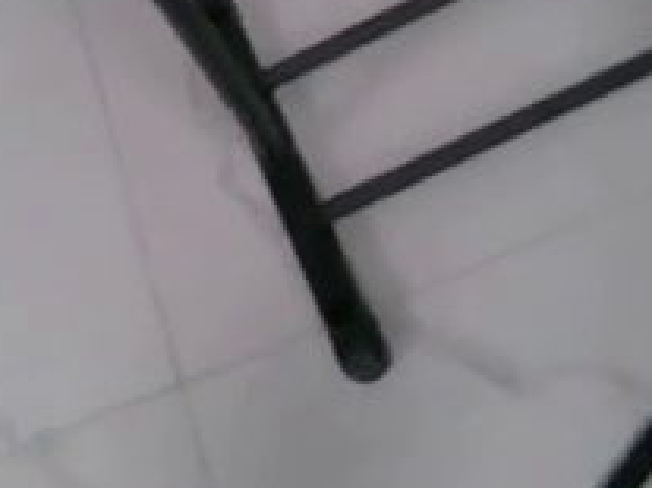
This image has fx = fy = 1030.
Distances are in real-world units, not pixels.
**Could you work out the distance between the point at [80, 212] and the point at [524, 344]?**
40.2 cm

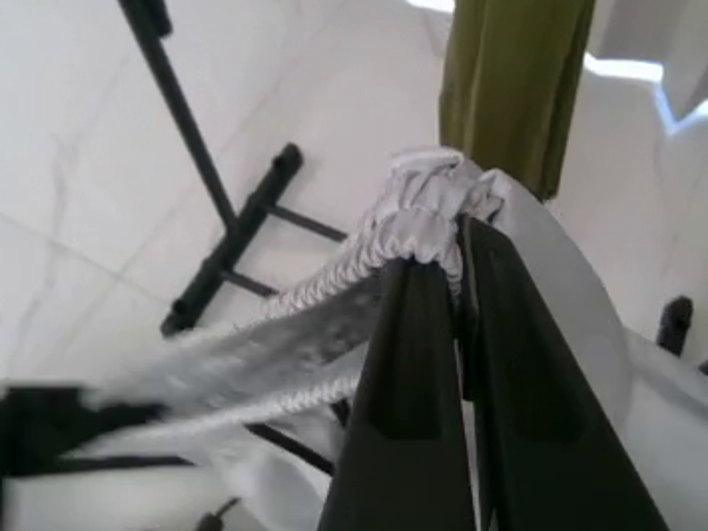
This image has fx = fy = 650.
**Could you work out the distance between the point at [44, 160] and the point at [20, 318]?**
31.9 cm

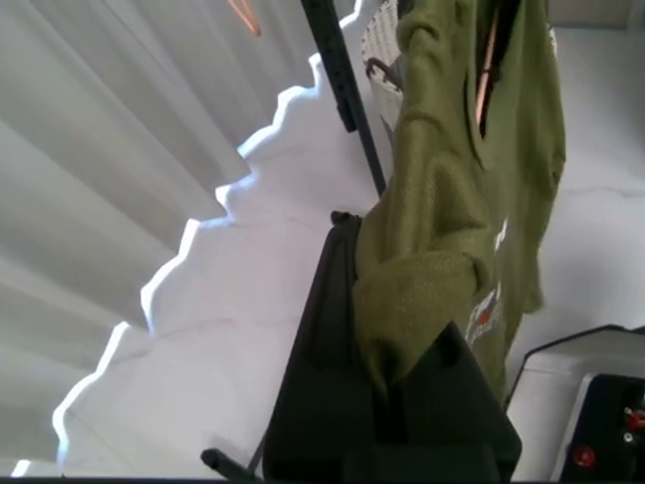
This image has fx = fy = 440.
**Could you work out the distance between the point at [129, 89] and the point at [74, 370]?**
79.3 cm

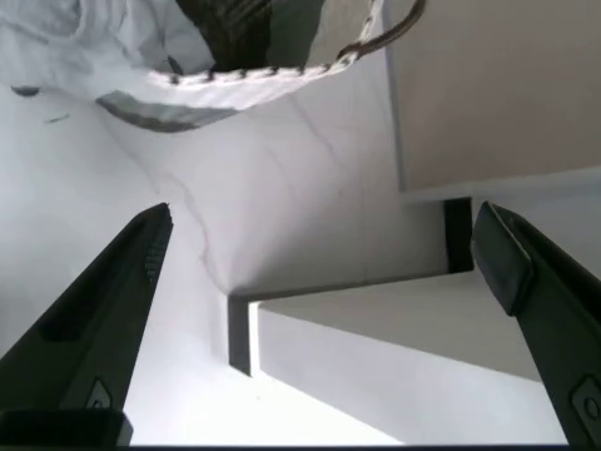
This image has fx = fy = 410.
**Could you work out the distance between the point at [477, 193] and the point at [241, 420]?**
76.2 cm

